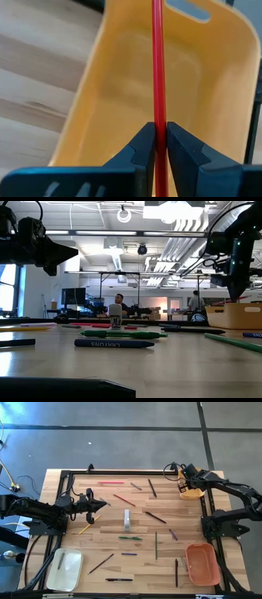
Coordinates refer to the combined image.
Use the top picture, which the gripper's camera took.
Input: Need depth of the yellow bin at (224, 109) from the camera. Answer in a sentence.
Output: The camera is separated from the yellow bin at (224, 109) by 17.6 centimeters.
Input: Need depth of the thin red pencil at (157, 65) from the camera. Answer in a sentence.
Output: The camera is separated from the thin red pencil at (157, 65) by 9.7 centimeters.
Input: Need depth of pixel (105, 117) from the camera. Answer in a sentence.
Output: The camera is separated from pixel (105, 117) by 19.8 centimeters.
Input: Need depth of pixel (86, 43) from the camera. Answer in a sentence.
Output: The camera is separated from pixel (86, 43) by 20.5 centimeters.
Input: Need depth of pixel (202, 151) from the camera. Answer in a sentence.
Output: The camera is separated from pixel (202, 151) by 6.6 centimeters.
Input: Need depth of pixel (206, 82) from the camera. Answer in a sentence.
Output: The camera is separated from pixel (206, 82) by 21.5 centimeters.
